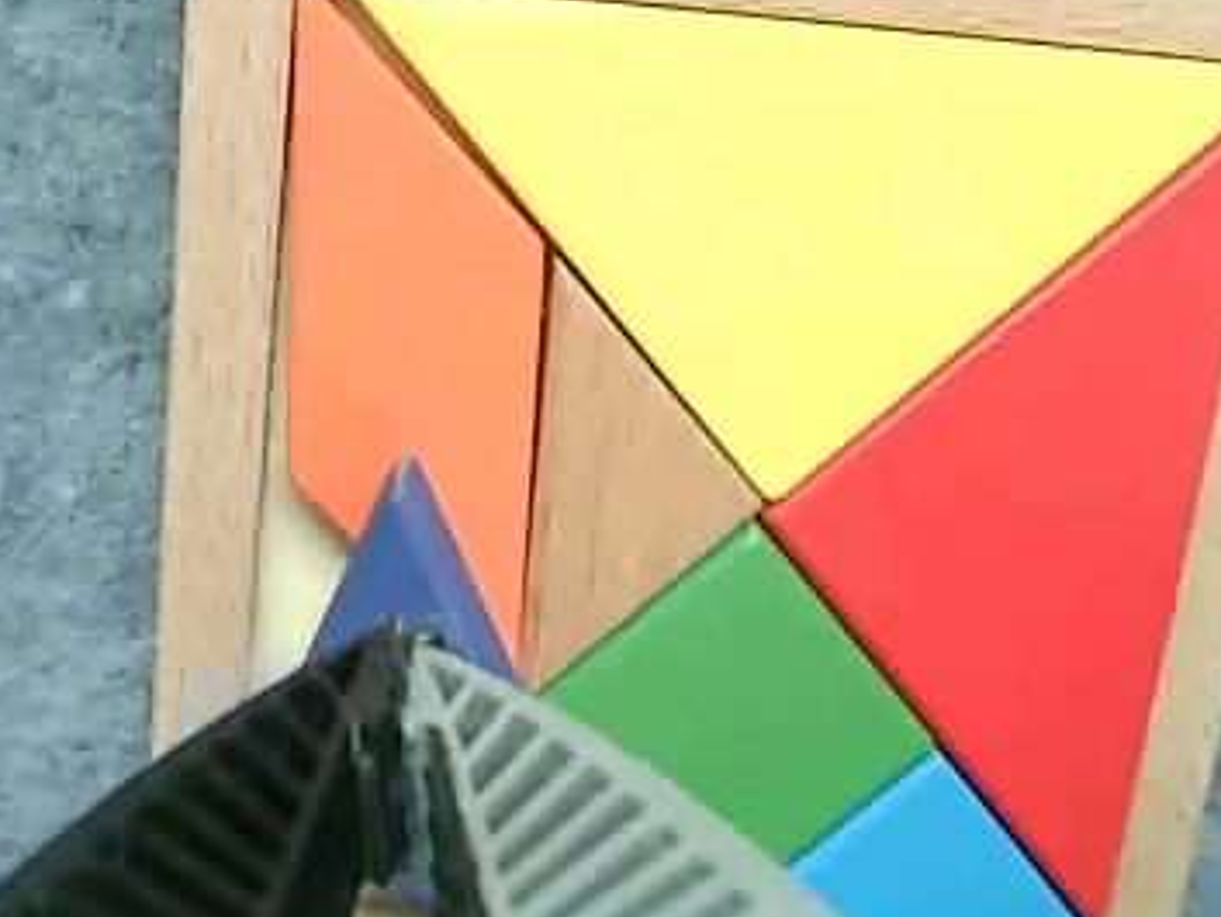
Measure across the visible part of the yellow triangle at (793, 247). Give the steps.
Actual size ≈ 4.9 cm
Endpoints: (769, 496), (815, 25)
Size in the image = √((815 − 769)² + (496 − 25)²) = 473 px
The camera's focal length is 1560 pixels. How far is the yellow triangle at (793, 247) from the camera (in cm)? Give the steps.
Depth = focal length × actual size / size in the image = 1560 × 4.9 / 473 = 16.2 cm
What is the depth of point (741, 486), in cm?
16.7
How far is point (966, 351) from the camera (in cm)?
16.6
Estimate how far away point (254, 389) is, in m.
0.16
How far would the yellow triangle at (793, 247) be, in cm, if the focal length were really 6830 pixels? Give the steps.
Depth = focal length × actual size / size in the image = 6830 × 4.9 / 473 = 70.8 cm
